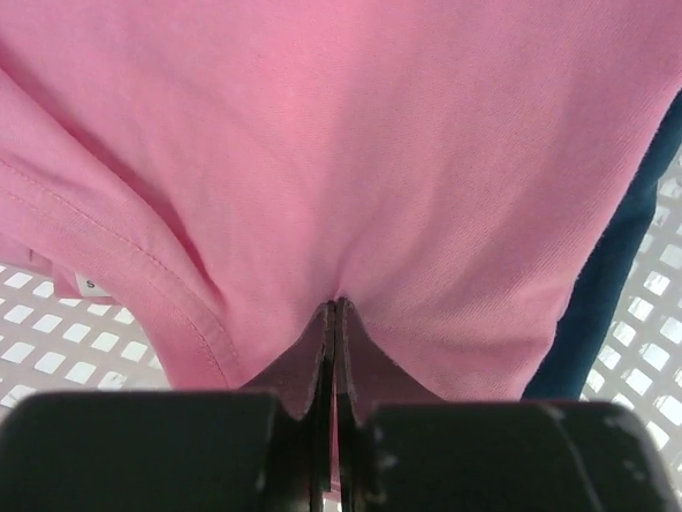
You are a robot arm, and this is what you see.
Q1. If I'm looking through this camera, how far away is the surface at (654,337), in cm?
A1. about 14.8 cm

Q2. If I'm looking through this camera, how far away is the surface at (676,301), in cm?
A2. about 14.5 cm

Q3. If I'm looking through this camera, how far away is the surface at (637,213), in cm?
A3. about 13.5 cm

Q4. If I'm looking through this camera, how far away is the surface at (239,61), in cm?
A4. about 12.2 cm

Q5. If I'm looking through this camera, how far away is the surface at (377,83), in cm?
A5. about 12.0 cm

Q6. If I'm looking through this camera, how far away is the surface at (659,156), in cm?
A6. about 12.8 cm

